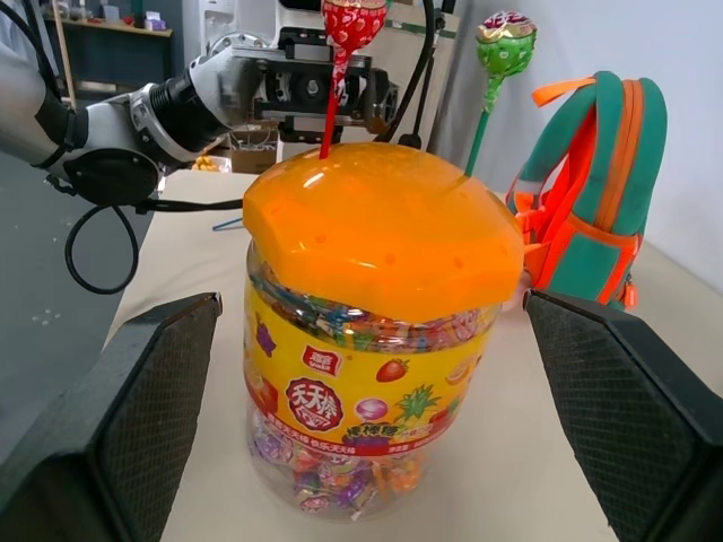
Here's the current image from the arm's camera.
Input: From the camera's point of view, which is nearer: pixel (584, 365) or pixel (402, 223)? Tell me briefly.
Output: Pixel (584, 365), it seems.
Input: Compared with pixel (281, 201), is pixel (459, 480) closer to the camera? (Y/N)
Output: N.
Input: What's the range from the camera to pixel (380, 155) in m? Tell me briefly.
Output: Close to 0.211m.
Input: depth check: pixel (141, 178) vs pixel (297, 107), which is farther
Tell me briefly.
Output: Pixel (141, 178).
